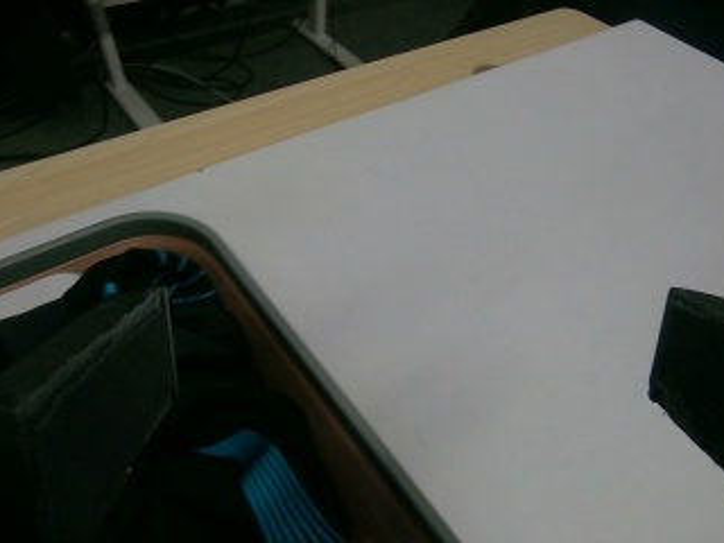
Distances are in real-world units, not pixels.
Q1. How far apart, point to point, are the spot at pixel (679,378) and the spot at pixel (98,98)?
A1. 177.2 centimetres

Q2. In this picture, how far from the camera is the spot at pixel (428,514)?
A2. 15.1 centimetres

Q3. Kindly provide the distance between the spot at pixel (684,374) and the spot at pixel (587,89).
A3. 50.4 centimetres

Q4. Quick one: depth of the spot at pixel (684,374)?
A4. 8.0 centimetres

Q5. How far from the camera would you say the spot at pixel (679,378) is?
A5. 8.1 centimetres

